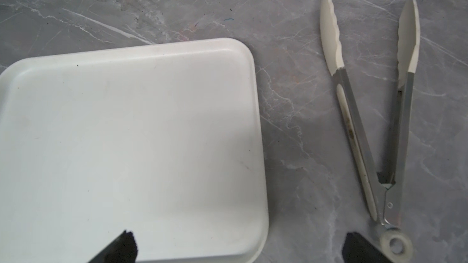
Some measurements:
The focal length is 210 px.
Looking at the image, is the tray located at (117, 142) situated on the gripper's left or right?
left
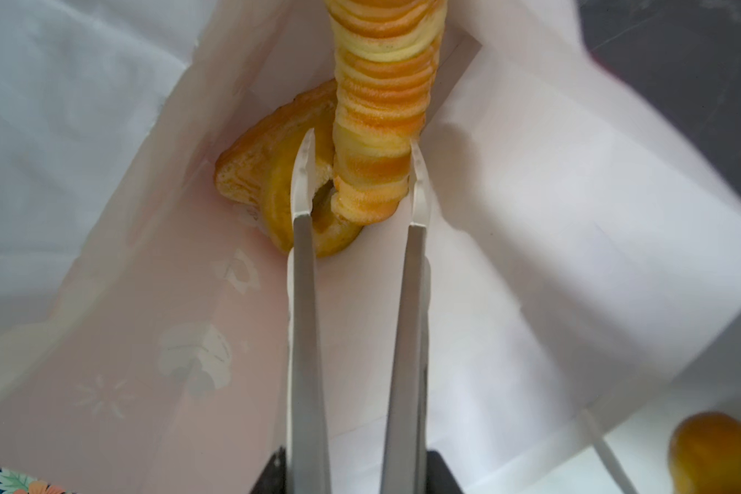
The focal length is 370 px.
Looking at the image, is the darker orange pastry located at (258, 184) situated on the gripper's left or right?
left
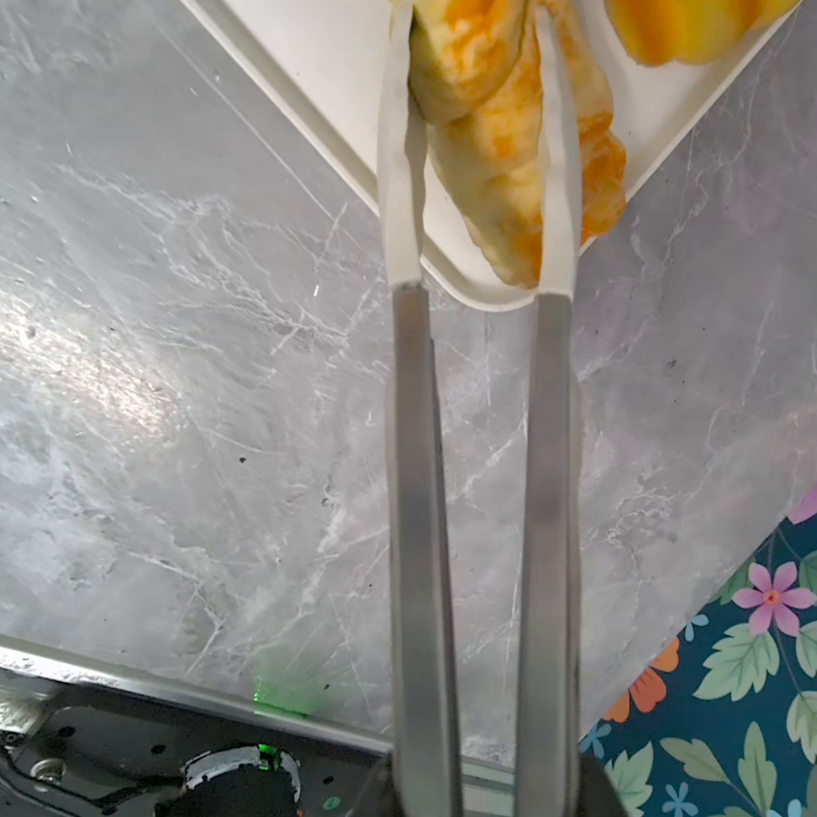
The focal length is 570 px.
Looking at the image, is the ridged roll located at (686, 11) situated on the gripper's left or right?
right
